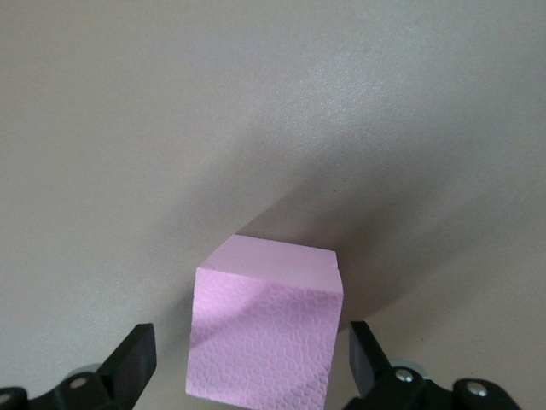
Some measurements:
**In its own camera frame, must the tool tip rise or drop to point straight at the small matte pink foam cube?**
Up.

